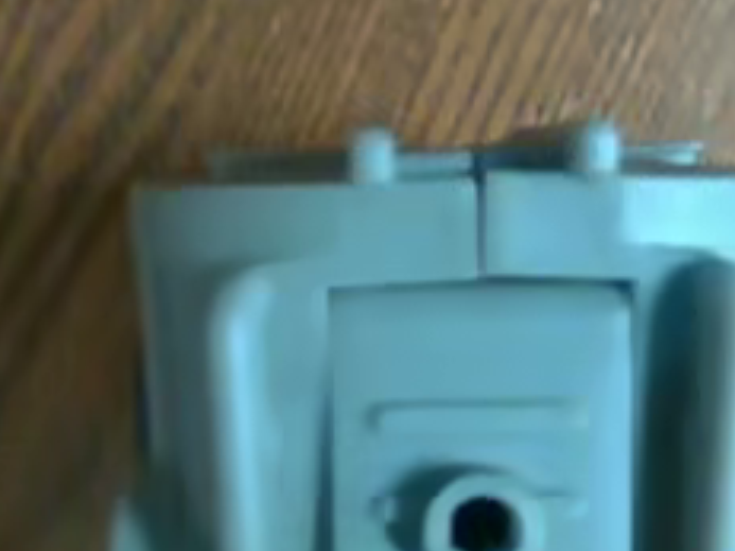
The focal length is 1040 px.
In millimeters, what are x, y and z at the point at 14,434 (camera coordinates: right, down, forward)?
(-45, 21, 132)

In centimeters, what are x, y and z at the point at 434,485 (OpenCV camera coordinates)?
(0.4, 1.3, 6.1)

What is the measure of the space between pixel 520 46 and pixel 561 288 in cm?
6.8

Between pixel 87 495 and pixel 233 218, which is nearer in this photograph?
pixel 233 218

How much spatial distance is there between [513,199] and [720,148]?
73 mm

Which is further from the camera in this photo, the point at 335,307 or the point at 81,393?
the point at 81,393

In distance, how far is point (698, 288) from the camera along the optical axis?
0.061 meters

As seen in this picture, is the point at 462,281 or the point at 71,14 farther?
the point at 71,14

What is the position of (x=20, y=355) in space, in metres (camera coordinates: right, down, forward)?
(-0.044, 0.010, 0.131)

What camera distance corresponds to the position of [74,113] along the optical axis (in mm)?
126

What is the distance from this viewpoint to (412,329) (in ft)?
0.200

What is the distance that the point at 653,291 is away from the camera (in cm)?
6.1

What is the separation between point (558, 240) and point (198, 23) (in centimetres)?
7.6

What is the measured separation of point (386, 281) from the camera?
61 millimetres

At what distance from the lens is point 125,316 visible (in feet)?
0.425

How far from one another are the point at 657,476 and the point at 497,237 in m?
0.018

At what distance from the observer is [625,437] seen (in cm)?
6.1

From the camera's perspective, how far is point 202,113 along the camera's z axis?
0.413ft

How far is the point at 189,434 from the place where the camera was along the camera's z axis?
64 millimetres

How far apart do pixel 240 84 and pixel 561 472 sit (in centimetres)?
7.8
